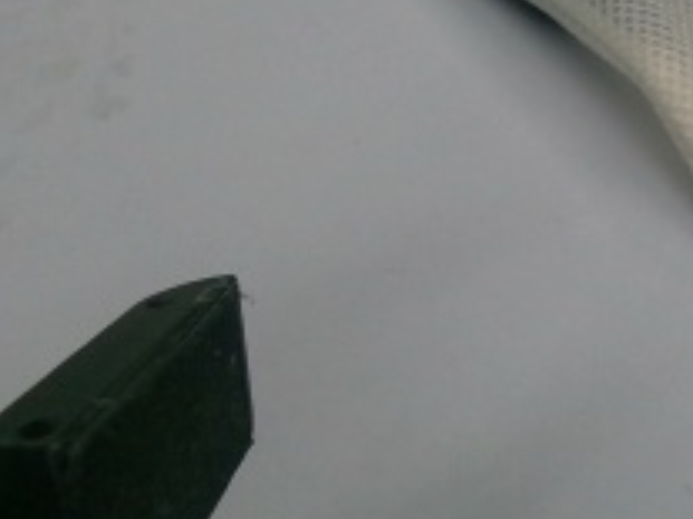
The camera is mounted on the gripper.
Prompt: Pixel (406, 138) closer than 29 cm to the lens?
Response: Yes

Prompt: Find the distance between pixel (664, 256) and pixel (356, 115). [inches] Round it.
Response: Best guess: 4 in.

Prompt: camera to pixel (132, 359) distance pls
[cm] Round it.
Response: About 8 cm.

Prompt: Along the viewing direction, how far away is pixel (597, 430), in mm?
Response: It's roughly 161 mm from the lens.

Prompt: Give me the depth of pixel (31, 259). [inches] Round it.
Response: Around 9 in.

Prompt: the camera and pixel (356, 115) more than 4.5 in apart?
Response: Yes

